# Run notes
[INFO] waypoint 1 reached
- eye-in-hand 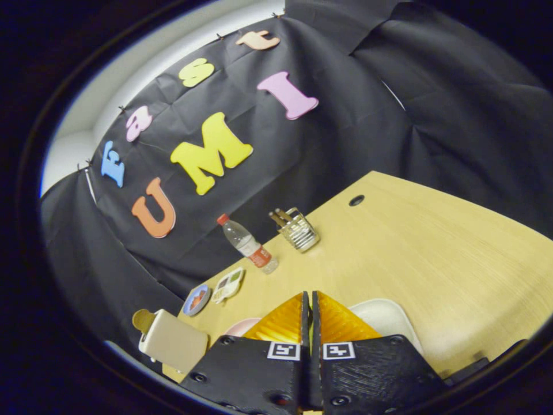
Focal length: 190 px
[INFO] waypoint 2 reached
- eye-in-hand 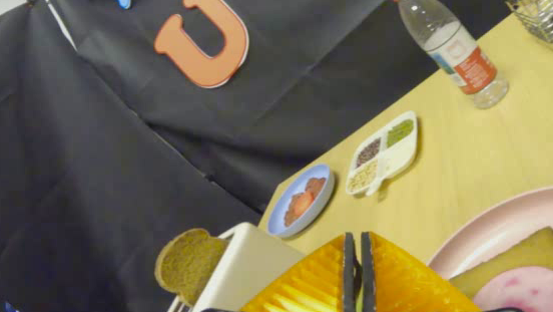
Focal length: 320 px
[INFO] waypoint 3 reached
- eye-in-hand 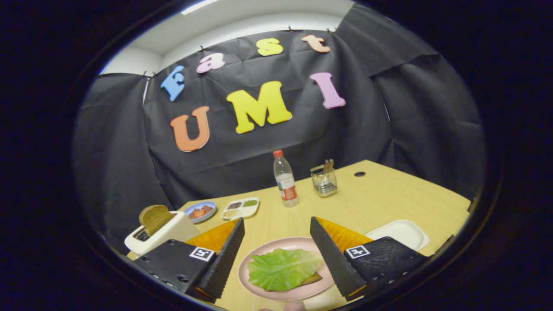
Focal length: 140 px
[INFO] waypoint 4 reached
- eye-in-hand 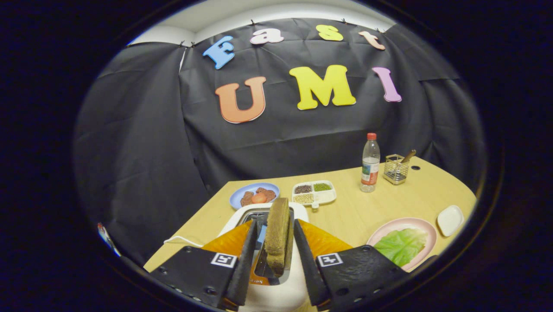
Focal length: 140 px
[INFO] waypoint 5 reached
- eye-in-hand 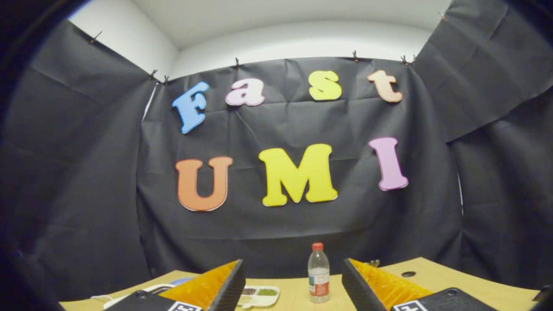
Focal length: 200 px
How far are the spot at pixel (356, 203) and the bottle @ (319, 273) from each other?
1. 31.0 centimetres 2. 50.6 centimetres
2.

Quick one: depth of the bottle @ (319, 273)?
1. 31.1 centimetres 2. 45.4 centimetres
2.

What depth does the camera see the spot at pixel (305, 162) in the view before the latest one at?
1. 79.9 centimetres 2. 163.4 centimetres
1.

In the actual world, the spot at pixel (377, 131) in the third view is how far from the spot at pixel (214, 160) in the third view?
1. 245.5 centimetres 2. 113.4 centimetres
2.

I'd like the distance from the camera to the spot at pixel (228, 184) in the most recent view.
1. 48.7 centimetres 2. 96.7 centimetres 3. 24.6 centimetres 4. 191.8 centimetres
2.

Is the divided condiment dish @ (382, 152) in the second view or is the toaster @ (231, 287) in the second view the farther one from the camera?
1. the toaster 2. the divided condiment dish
2.

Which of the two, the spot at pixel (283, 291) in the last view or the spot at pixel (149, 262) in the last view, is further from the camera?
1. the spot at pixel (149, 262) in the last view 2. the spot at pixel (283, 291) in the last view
1.

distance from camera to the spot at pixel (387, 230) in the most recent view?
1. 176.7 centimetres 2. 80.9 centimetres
2.

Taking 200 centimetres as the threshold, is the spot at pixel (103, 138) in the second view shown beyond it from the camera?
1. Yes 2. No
2.

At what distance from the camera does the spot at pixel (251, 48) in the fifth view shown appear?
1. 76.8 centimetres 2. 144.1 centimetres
2.

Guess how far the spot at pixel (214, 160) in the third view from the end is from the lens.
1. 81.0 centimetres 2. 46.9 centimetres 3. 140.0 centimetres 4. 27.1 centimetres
1.

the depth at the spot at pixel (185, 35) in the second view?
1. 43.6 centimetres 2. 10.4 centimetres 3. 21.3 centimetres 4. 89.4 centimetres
4.

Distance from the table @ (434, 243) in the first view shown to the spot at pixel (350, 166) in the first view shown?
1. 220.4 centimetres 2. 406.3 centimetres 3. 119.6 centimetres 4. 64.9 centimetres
4.

